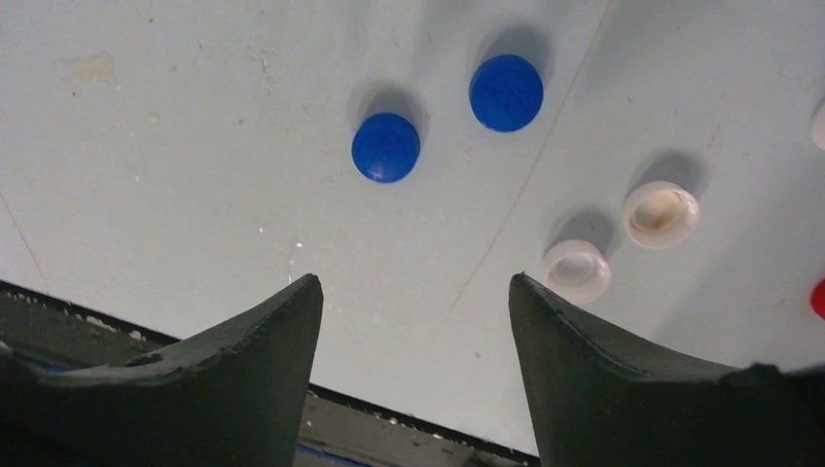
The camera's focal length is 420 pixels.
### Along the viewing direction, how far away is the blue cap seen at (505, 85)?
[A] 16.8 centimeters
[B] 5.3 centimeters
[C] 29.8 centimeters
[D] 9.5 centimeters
A

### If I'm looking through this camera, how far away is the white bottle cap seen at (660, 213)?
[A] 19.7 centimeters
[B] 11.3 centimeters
A

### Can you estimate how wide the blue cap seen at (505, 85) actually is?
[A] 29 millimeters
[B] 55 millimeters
A

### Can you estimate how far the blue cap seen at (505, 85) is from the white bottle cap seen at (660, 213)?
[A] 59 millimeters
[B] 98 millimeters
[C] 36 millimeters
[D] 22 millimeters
B

